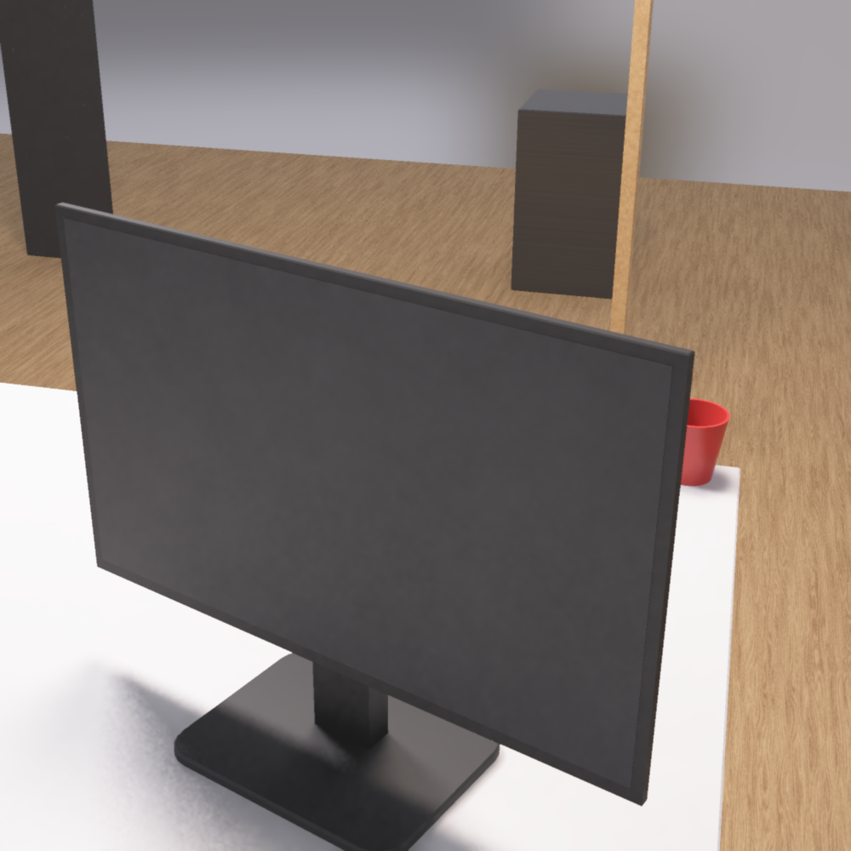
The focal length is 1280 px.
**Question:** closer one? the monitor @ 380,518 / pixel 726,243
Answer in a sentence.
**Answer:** The monitor @ 380,518 is nearer.

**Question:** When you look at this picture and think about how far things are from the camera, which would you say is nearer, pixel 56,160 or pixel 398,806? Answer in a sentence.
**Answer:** That's pixel 398,806.

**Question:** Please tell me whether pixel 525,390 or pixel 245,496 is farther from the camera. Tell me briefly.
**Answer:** Looks like pixel 245,496.

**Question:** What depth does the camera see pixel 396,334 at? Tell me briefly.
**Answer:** Approximately 32.4 inches.

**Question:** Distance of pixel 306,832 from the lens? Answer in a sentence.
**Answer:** It's roughly 36.6 inches from the lens.

